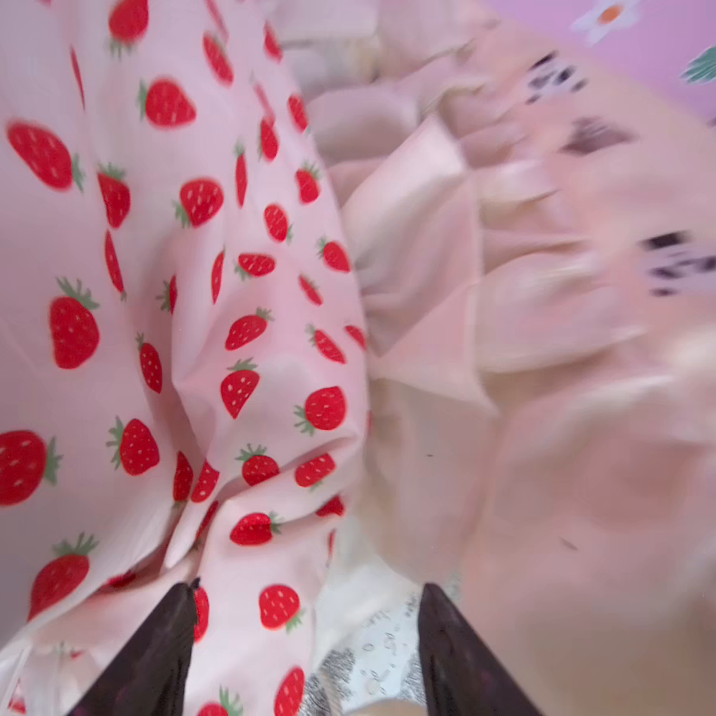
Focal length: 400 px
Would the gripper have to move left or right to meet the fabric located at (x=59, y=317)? Left, no doubt.
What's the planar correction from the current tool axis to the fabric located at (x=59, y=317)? It's 6.0cm left and 5.5cm up in the gripper's frame.
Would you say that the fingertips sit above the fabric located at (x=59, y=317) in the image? No.
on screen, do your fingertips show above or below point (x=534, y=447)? In the image, the fingertips are below point (x=534, y=447).
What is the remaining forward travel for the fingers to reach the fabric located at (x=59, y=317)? About 2.7cm along the axis.
